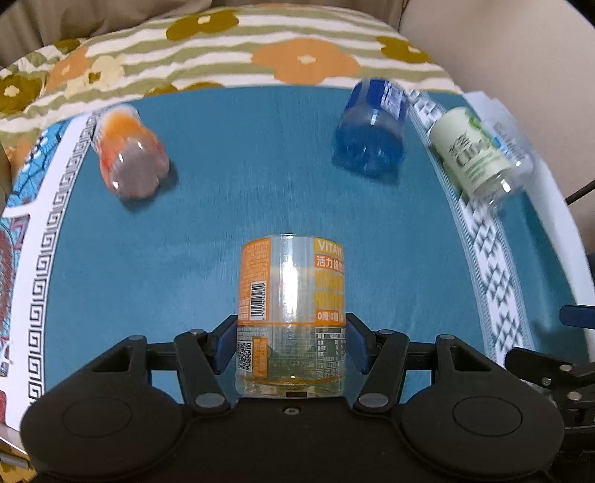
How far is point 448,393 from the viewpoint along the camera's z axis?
0.189 feet

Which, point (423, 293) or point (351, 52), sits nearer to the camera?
point (423, 293)

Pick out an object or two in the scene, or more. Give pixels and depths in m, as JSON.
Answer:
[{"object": "flowered blanket", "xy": [260, 55], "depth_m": 0.605}, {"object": "orange label", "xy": [254, 267], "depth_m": 0.133}]

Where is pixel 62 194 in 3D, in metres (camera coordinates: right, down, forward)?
(-0.248, -0.068, 0.216)

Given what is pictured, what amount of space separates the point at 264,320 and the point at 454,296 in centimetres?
17.3

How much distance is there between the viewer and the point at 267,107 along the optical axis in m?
0.273

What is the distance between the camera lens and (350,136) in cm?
21.1

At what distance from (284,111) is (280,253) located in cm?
21.1

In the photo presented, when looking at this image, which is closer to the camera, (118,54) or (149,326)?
(149,326)

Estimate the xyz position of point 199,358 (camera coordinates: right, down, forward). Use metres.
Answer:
(-0.031, 0.033, 0.083)

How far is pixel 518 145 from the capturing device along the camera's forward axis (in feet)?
0.704

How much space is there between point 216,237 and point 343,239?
10.0 centimetres

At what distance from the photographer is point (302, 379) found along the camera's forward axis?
0.114 meters

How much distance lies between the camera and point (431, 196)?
24.4cm

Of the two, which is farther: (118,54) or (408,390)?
(118,54)

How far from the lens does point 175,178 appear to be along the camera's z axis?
23.0 cm

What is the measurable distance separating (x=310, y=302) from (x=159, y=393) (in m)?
0.078

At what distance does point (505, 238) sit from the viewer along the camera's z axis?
235 millimetres
